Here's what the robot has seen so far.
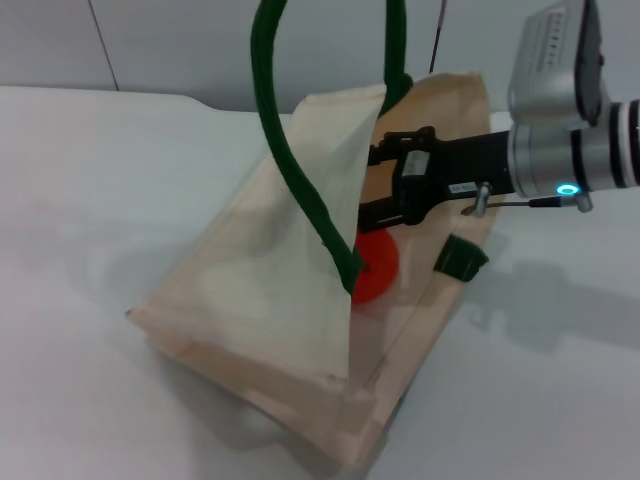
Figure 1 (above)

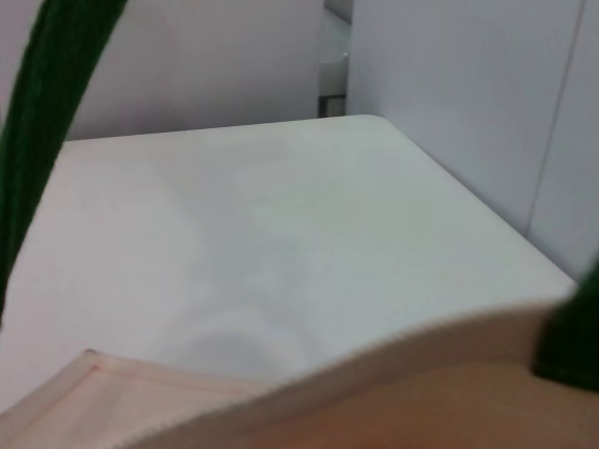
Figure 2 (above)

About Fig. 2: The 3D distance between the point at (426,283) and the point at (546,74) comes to 19.1 cm.
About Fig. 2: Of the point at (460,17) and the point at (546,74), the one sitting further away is the point at (460,17).
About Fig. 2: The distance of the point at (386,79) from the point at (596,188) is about 34.9 cm.
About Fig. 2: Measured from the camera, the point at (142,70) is 70.7 cm away.
